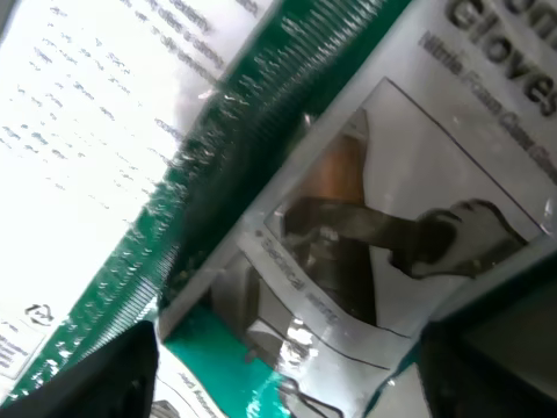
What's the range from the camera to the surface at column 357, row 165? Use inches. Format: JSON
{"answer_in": 3}
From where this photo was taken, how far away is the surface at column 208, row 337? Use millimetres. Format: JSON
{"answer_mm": 104}
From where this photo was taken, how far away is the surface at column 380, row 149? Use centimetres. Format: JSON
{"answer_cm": 8}
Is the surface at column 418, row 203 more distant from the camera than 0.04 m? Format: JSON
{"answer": true}
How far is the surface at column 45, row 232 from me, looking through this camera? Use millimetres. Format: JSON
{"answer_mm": 108}
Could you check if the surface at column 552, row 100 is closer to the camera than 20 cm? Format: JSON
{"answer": true}
